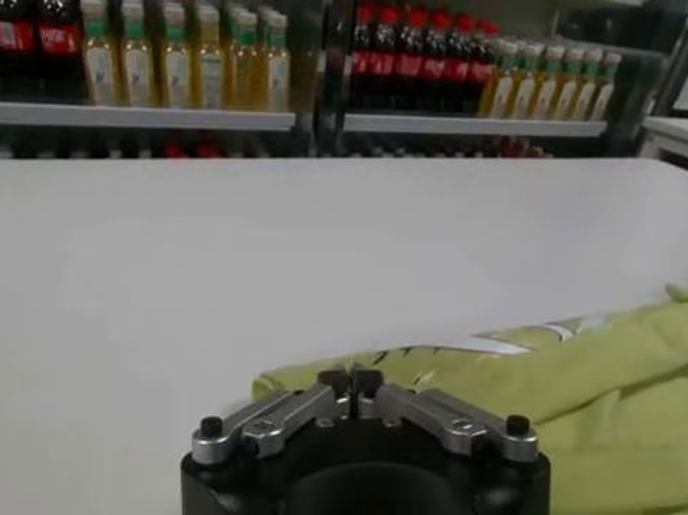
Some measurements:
The surface at (258,196): more than 20 cm from the lens or not? Reply YES or NO.

YES

Please estimate how far the surface at (435,139) lies from the surface at (506,350). In cm, please.

129.5

What's the distance to the surface at (583,58) from the camera position in cm?

132.2

Figure out whether the surface at (435,139) or the surface at (506,350) is nearer the camera.

surface at (506,350)

please estimate depth for the surface at (304,314)
In cm, please.

32.2

